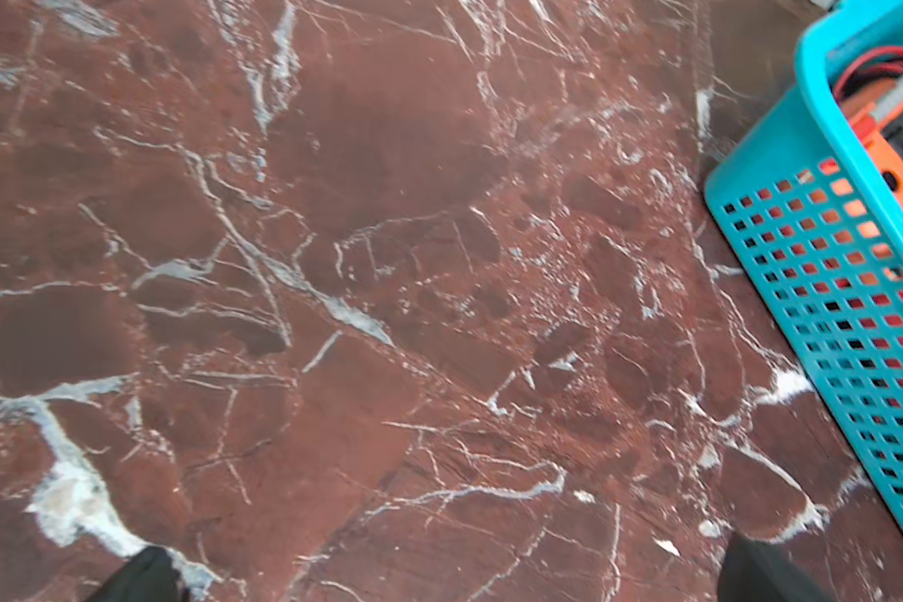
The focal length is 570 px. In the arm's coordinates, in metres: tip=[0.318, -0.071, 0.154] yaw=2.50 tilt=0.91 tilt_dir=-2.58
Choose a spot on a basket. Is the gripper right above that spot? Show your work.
Basket: at (759, 180)
Spot straight below the gripper: (299, 513)
Gap right in the image ≈ 0.212 m
Gap up in the image ≈ 0.147 m
Image right, in the arm's axes = (cos(yaw), sin(yaw)) = (cos(2.50), sin(2.50)) = (-0.801, 0.598)
Image up, in the arm's axes = (-sin(yaw), cos(yaw)) = (-0.598, -0.801)
Move = gap right × image right + gap up × image up = 0.212 × (-0.801, 0.598) + 0.147 × (-0.598, -0.801) = (-0.258, 0.009) m
New position = tip + move = (0.318, -0.071) + (-0.258, 0.009) = (0.060, -0.062) m
Length of the move = √((-0.258)² + 0.009²) = 0.258 m
Lined up (within 0.02 m)? 0.258 ≥ 0.02, so no
